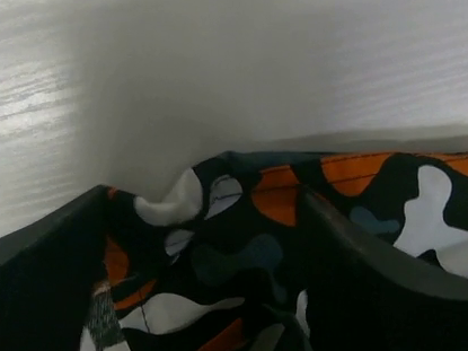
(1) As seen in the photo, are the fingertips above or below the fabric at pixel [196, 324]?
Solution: above
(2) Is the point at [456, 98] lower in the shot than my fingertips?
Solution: nope
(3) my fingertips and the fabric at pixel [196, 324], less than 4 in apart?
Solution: yep
